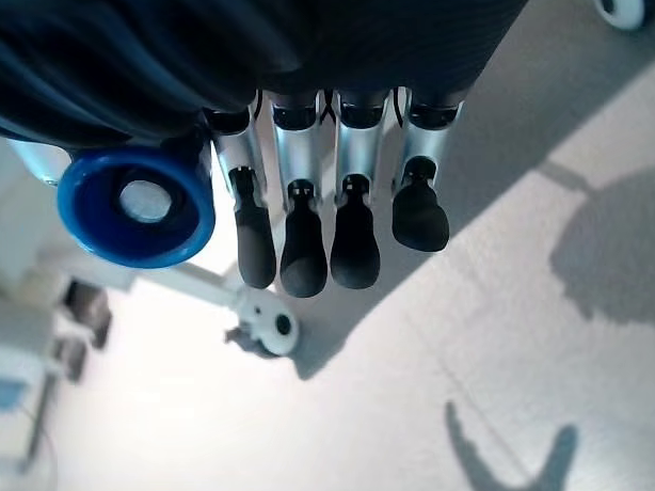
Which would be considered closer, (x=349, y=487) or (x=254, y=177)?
(x=254, y=177)

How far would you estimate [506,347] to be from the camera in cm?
43.2

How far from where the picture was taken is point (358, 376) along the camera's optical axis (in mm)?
531

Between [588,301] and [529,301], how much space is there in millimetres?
59

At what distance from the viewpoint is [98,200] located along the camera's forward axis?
67 mm

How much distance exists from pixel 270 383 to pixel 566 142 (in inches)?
24.29

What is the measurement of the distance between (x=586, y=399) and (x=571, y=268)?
152 millimetres

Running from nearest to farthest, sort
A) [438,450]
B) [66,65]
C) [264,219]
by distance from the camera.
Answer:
[66,65] → [264,219] → [438,450]

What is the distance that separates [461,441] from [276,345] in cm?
31.7

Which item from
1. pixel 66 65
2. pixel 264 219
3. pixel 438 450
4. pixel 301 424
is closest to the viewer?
pixel 66 65

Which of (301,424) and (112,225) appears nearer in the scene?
(112,225)

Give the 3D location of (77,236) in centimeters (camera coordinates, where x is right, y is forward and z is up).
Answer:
(-5.1, 6.7, 0.2)

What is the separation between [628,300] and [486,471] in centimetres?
25.3

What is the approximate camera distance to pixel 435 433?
0.44 meters

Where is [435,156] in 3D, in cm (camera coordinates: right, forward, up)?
(4.1, 13.3, 3.4)

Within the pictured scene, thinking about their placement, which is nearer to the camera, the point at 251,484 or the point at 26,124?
the point at 26,124

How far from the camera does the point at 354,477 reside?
1.554ft

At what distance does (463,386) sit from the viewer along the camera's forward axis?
0.44 m

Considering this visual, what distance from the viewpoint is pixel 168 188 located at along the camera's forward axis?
0.233 feet

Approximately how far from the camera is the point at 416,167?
134mm

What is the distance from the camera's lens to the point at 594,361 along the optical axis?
1.245ft

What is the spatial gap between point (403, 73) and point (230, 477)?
0.73 meters

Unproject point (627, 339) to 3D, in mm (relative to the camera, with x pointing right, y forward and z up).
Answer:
(326, 371, -103)
